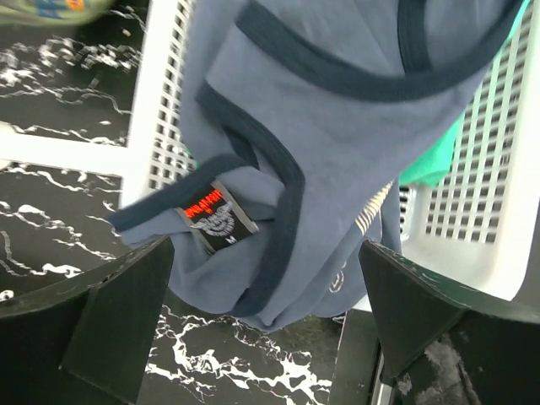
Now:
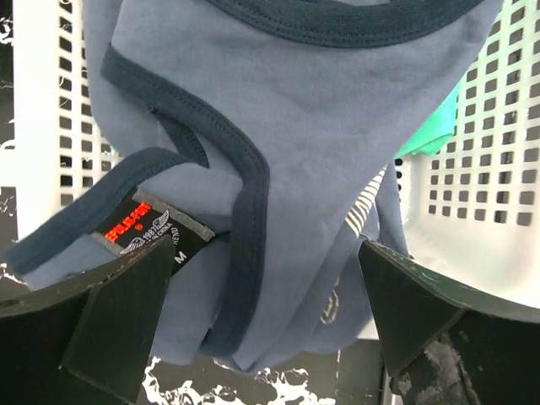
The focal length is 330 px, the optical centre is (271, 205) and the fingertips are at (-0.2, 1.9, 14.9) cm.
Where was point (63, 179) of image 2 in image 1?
[152, 168]
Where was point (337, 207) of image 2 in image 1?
[350, 210]
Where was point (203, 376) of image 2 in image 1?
[224, 347]
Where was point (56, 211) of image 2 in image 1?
[147, 191]
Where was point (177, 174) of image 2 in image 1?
[242, 173]
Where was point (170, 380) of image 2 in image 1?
[196, 347]
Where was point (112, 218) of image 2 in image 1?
[194, 198]
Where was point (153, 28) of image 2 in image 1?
[237, 72]
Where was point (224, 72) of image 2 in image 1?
[281, 107]
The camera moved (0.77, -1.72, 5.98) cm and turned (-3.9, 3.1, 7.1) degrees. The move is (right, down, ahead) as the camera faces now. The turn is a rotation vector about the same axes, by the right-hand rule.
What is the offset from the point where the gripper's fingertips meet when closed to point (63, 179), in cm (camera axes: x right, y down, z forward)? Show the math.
Same point in image 1: (152, 168)
Lens distortion: small
Corrected for the turn = (152, 168) rotated by (3.9, -3.1, -7.1) degrees = (125, 161)
Disparity in x = 125 - 63 = 62 px
Pixels from centre = 125 - 271 = -146 px
Depth = (focal length * move right - pixels from centre * move ahead) / disparity = (330 * 0.77 - (-146) * 5.98) / 62 = (254.1 - (-873.08)) / 62 = 1127.18 / 62 = 18.2 cm
Right of the camera = (x - centre x) * depth / focal length = (63 - 271) * 18.2 / 330 = -11.5 cm
Down from the camera = (y - centre y) * depth / focal length = (179 - 205) * 18.2 / 330 = -1.4 cm
From the fingertips = (right, down, depth) - fingertips = (-11.5, -1.4, 18.2) - (-0.2, 1.9, 14.9) = (-11.3, -3.3, 3.3) cm
Between the fingers? no
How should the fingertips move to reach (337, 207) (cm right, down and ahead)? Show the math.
Same point in image 1: (350, 210)
Lens distortion: small
Corrected for the turn = (350, 210) rotated by (3.9, -3.1, -7.1) degrees = (330, 179)
Disparity in y = 179 - 207 = -28 px
Pixels from centre = 179 - 205 = -26 px
Depth = (focal length * move down - pixels from centre * move ahead) / disparity = (330 * (-1.72) - (-26) * 5.98) / (-28) = (-567.6 - (-155.48)) / (-28) = -412.12 / (-28) = 14.7 cm
Right of the camera = (x - centre x) * depth / focal length = (337 - 271) * 14.7 / 330 = 2.9 cm
Down from the camera = (y - centre y) * depth / focal length = (207 - 205) * 14.7 / 330 = 0.1 cm
From the fingertips = (right, down, depth) - fingertips = (2.9, 0.1, 14.7) - (-0.2, 1.9, 14.9) = (3.1, -1.8, -0.2) cm
Between the fingers? maybe
